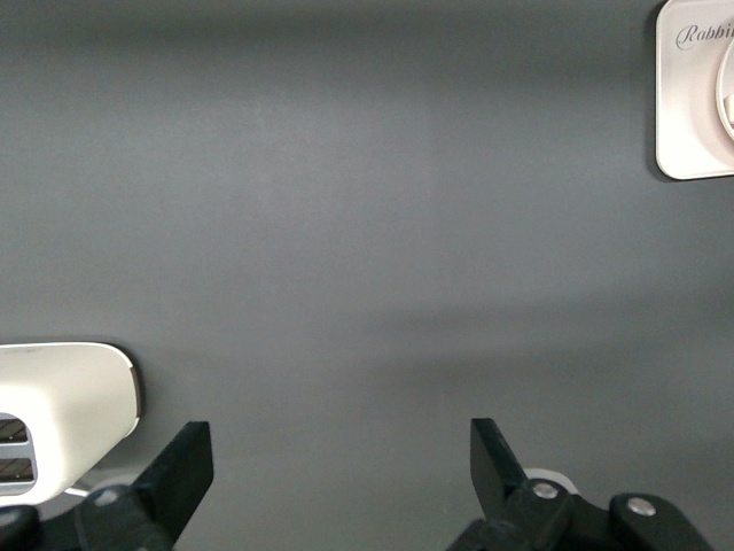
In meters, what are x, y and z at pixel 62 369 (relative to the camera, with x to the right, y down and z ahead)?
(-0.341, 0.098, 0.488)

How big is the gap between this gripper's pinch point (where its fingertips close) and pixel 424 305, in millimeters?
433

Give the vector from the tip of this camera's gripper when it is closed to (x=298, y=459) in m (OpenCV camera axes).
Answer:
(-0.090, 0.187, 0.452)

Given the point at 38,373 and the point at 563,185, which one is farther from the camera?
the point at 563,185

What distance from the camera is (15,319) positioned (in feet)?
1.898

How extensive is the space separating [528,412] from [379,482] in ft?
0.756

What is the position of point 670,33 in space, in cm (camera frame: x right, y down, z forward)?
(36.9, -30.3, 54.3)

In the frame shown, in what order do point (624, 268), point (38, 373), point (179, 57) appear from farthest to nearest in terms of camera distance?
point (624, 268), point (179, 57), point (38, 373)

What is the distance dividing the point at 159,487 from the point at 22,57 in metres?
0.640

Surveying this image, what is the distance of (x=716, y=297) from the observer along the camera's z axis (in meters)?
0.597

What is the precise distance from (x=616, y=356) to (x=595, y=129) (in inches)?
11.97

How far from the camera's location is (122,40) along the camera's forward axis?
53.2 cm

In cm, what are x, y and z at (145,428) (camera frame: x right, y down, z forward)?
(-30.9, 20.3, 60.5)

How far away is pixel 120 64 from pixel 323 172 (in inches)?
10.90

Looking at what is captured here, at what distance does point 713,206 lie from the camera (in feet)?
1.900

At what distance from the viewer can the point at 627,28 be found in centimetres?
54.5

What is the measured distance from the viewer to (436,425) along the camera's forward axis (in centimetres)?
61.3

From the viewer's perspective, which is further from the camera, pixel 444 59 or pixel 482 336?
pixel 482 336

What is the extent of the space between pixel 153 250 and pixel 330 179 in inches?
9.71

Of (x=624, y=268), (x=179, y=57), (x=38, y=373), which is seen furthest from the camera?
(x=624, y=268)

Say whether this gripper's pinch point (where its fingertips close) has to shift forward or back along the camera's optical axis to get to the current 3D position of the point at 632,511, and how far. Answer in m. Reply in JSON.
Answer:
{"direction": "back", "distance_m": 0.069}

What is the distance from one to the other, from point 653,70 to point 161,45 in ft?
1.998

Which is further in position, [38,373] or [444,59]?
[444,59]

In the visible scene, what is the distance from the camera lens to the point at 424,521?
2.081 feet

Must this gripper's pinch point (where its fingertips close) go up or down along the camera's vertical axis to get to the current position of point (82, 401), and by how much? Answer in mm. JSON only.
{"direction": "down", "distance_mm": 67}

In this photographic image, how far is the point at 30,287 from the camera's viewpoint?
57.3 cm

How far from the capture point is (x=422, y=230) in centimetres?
57.4
